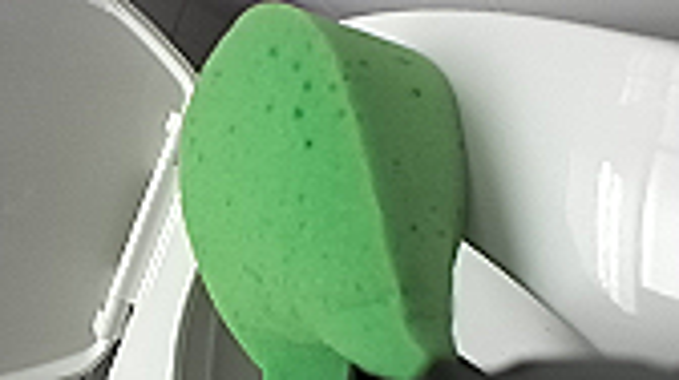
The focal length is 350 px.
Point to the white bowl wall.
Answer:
(571, 151)

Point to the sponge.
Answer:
(329, 192)

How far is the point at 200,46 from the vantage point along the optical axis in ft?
1.66
